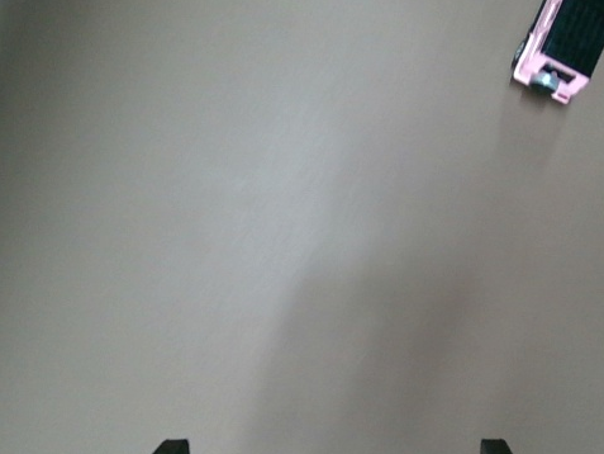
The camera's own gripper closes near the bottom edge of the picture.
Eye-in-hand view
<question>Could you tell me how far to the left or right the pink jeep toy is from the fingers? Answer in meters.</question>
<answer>right: 0.142</answer>
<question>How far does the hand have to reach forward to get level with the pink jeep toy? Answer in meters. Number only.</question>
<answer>0.192</answer>
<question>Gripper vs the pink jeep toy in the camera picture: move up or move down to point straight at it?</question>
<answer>up</answer>
